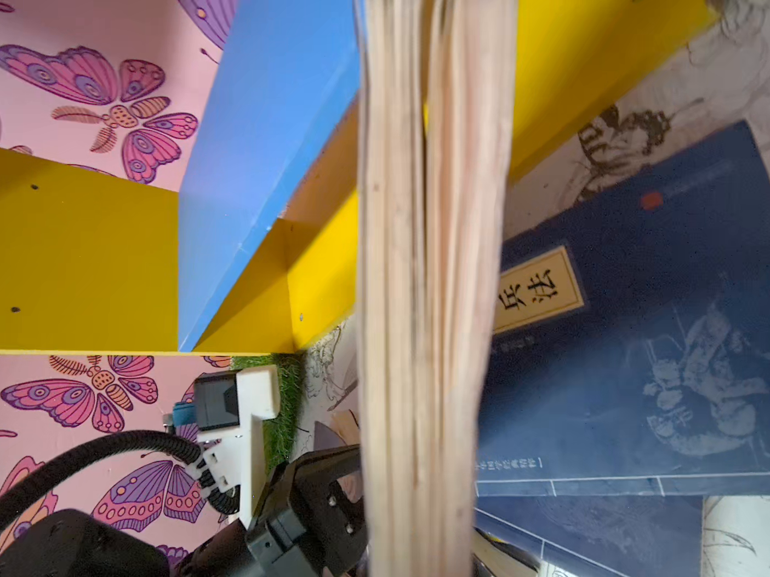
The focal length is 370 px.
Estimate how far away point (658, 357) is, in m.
0.16
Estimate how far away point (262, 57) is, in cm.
24.3
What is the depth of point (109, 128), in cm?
53.3
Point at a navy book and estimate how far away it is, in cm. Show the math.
Pixel: (669, 381)
Edges: (683, 151), (685, 494)
Size in the image = √((685 − 683)² + (494 − 151)²) = 343 px
True size ≈ 13.8 cm
Distance = focal length × true size / size in the image = 370 × 13.8 / 343 = 14.9 cm
